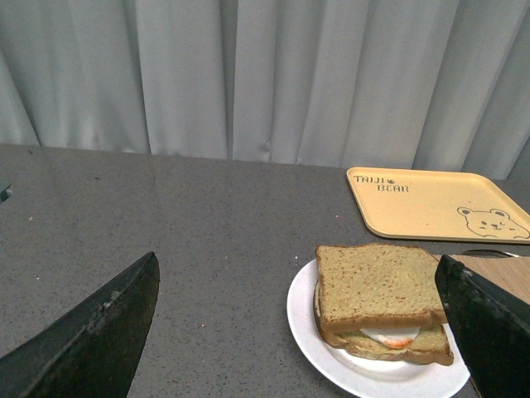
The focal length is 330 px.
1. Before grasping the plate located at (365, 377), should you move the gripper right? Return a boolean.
True
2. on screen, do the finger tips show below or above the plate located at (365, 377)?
Above.
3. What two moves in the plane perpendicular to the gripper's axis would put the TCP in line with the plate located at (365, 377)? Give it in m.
Right: 0.087 m, down: 0.236 m.
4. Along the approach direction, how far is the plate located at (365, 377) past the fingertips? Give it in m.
0.111 m.
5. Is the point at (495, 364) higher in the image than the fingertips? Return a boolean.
False.
